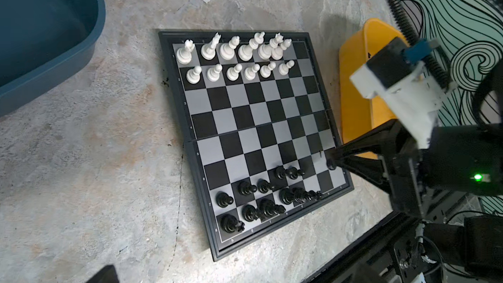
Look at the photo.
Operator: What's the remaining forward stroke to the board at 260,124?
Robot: About 23.1 cm
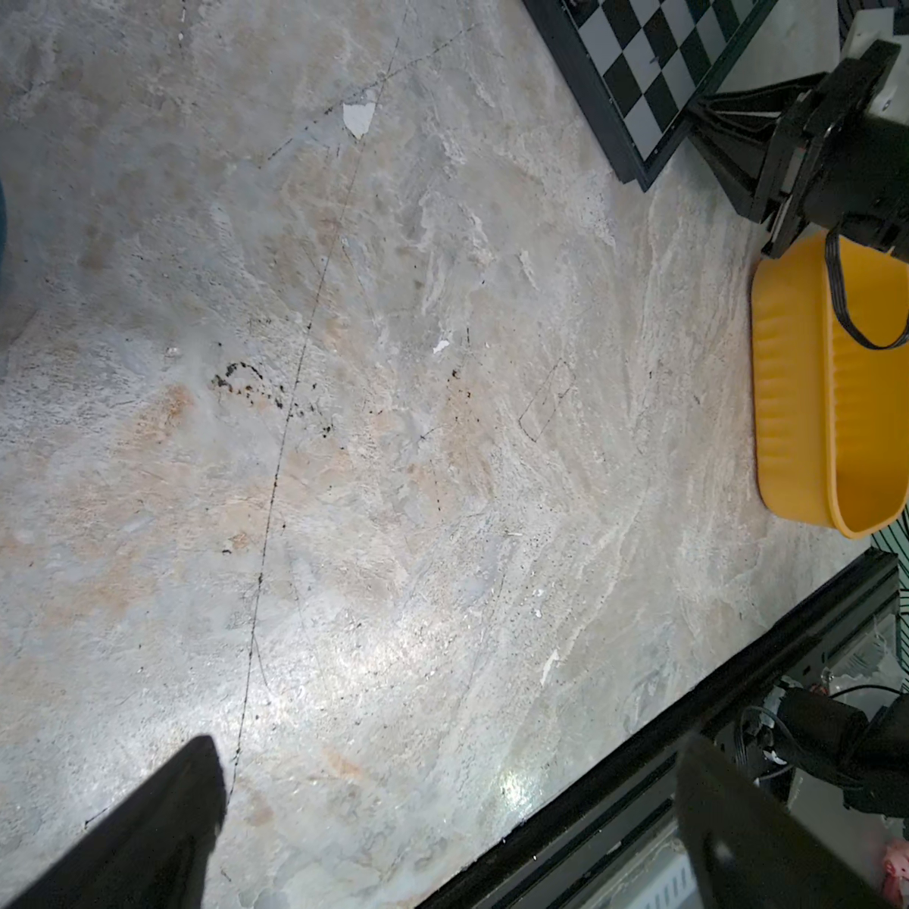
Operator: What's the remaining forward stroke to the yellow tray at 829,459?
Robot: About 28.8 cm
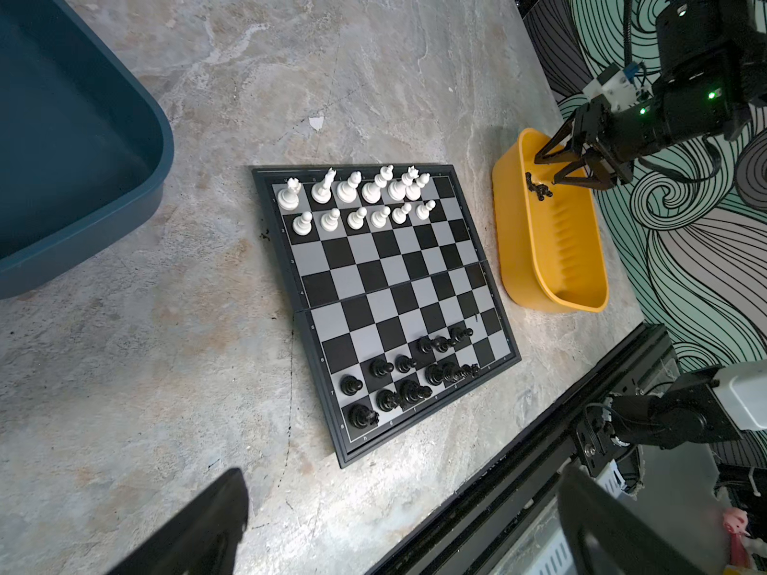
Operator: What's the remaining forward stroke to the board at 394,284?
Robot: About 23.8 cm
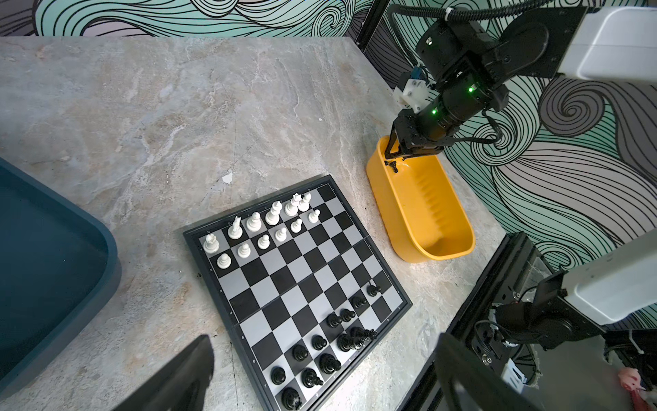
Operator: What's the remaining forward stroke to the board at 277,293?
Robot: About 16.3 cm
